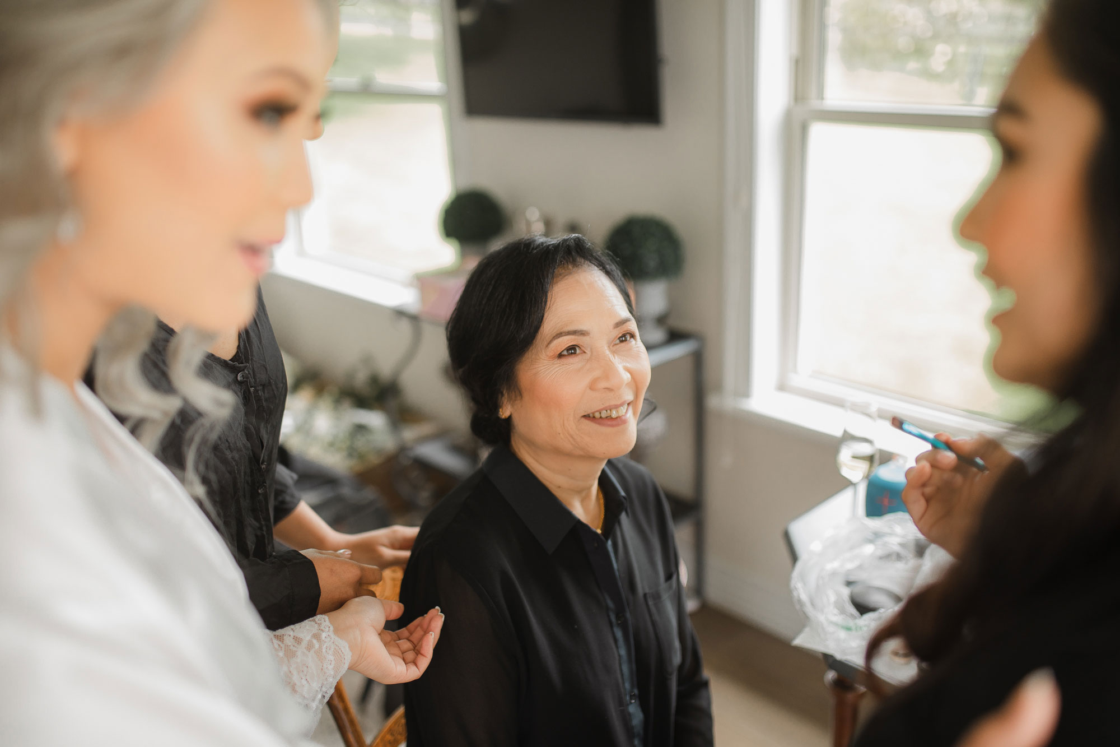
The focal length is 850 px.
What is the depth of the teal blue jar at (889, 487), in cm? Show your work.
Endpoints: (887, 462), (887, 514)
Actual span ≈ 10.8 cm
Span in the image = 514 − 462 = 52 px
Depth = focal length × actual span ÷ span in the image = 850 × 10.8 ÷ 52 = 176.5 cm
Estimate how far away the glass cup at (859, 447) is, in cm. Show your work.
Endpoints: (857, 401), (857, 483)
Actual span ≈ 17.6 cm
Span in the image = 483 − 401 = 82 px
Depth = focal length × actual span ÷ span in the image = 850 × 17.6 ÷ 82 = 182.4 cm
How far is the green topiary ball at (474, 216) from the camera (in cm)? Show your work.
Endpoints: (442, 219), (506, 220)
Actual span ≈ 21.9 cm
Span in the image = √((506 − 442)² + (220 − 219)²) = 64 px
Depth = focal length × actual span ÷ span in the image = 850 × 21.9 ÷ 64 = 290.9 cm
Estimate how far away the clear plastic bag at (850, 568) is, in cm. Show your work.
Endpoints: (904, 512), (811, 649)
Actual span ≈ 30.2 cm
Span in the image = √((904 − 811)² + (649 − 512)²) = 166 px
Depth = focal length × actual span ÷ span in the image = 850 × 30.2 ÷ 166 = 154.6 cm
